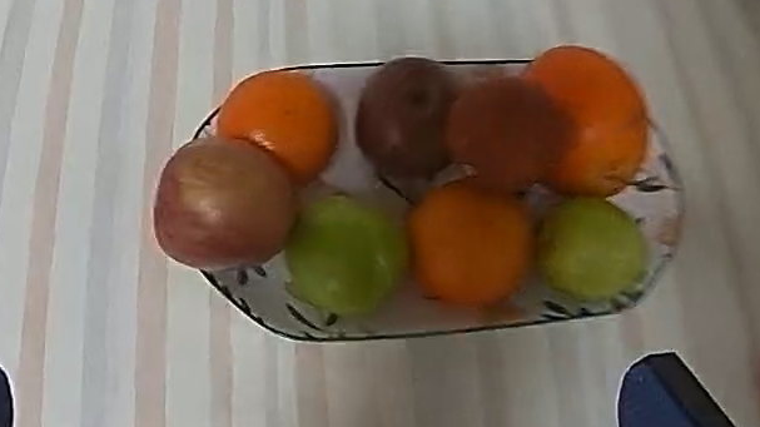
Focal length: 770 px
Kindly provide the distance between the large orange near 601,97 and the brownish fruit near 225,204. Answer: 7.7 inches
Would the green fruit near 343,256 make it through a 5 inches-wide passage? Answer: Yes
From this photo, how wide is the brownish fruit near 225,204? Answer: 2.5 inches
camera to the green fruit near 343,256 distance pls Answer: 13.9 inches
